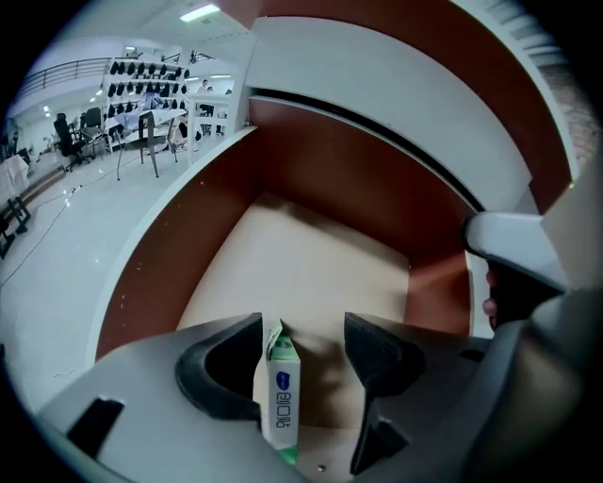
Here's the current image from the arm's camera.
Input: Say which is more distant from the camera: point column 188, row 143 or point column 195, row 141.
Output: point column 195, row 141
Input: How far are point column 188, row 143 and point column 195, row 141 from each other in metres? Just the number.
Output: 1.69
